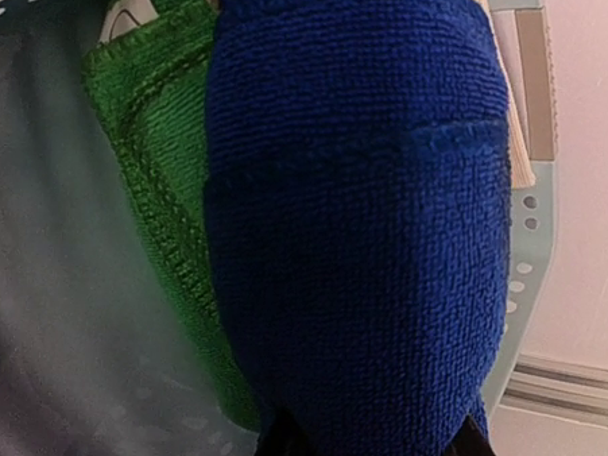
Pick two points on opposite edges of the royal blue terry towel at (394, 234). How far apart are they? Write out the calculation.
Real span ≈ 4.8 cm
Endpoints: (208, 234), (508, 234)
Span in the image = 508 - 208 = 300 px
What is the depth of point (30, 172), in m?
0.098
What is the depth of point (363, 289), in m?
0.062
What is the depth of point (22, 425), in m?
0.088
